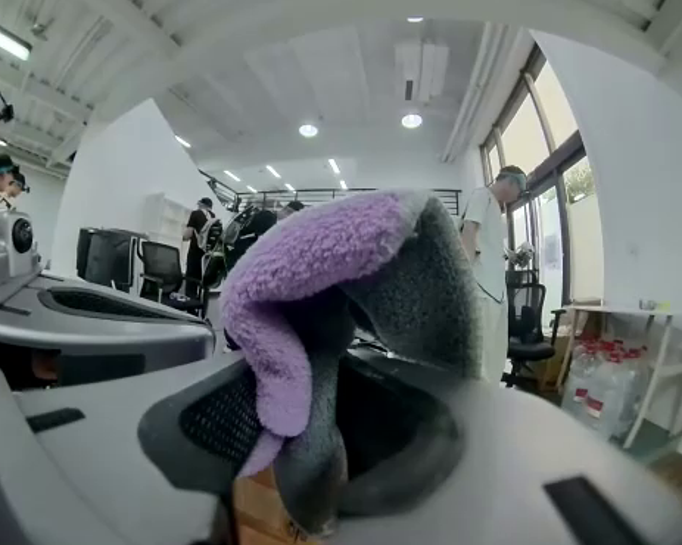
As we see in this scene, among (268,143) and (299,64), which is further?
(268,143)

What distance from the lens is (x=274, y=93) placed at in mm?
3642

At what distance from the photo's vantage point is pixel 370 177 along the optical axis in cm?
573.8

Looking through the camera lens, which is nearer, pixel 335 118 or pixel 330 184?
pixel 335 118

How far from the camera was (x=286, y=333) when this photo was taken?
0.246ft

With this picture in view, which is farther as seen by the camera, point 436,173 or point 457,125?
point 436,173

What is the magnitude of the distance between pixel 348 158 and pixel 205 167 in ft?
12.93

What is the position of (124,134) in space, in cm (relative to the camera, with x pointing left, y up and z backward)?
(301.5, 187.4, -182.9)

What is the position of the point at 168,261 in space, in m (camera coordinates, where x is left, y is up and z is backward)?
(1.753, 0.065, -1.858)

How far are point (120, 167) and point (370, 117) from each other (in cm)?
513.4

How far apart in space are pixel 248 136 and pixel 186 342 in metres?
6.32

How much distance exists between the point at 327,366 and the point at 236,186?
695.7 cm

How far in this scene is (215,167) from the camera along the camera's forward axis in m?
4.90

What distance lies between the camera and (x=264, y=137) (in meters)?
4.94

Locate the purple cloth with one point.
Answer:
(320, 257)

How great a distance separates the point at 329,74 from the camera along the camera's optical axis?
3328mm

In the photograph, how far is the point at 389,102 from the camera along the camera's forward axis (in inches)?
158.47

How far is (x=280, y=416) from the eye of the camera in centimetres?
7.4
